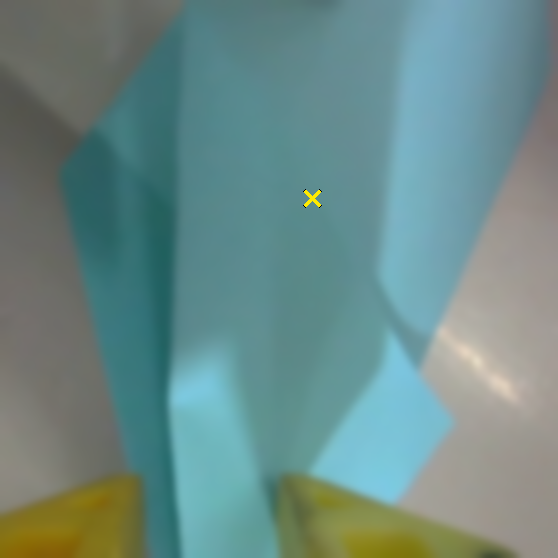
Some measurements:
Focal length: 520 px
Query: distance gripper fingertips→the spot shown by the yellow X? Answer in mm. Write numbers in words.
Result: Seventy-seven millimetres.
